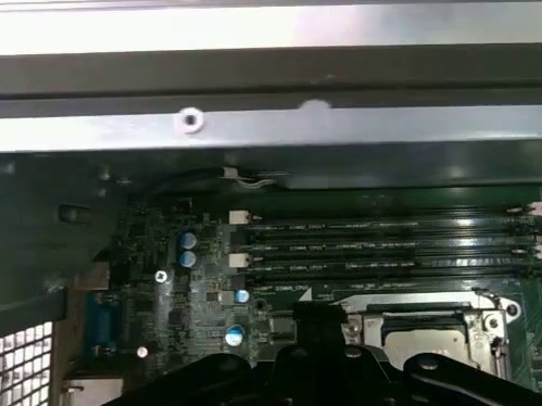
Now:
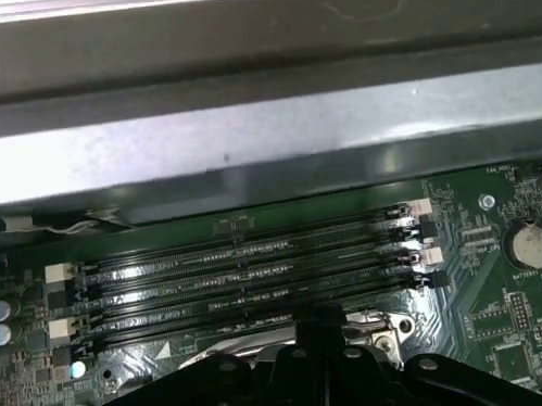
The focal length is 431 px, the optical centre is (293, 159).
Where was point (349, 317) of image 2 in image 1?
[463, 295]
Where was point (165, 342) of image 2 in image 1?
[308, 288]
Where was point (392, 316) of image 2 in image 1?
[502, 299]
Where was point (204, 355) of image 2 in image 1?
[340, 303]
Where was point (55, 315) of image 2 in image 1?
[234, 250]
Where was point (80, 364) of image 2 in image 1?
[245, 292]
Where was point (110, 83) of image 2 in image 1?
[482, 82]
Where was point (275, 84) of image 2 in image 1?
out of view
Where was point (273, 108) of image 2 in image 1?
out of view
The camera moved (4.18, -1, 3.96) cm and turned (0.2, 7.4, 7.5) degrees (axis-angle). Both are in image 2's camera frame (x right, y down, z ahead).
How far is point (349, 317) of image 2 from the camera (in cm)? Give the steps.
Match in image 1: (463, 295)
Lens distortion: small
Without the rotation = (463, 295) rotated by (-0.2, -7.4, -7.5) degrees = (417, 272)
Shift in x = 417 - 349 = 68 px
Pixels from centre = 417 - 293 = 124 px
Depth = (focal length * move right - pixels from centre * move ahead) / shift = (431 * 4.18 - 124 * 3.96) / 68 = (1801.58 - 491.04) / 68 = 1310.54 / 68 = 19.3 cm
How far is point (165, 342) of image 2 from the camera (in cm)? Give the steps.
Match in image 1: (308, 288)
Lens distortion: small
Without the rotation = (308, 288) rotated by (-0.2, -7.4, -7.5) degrees = (269, 290)
Shift in x = 269 - 165 = 104 px
Pixels from centre = 269 - 293 = -24 px
Depth = (focal length * move right - pixels from centre * move ahead) / shift = (431 * 4.18 - (-24) * 3.96) / 104 = (1801.58 - (-95.04)) / 104 = 1896.62 / 104 = 18.2 cm
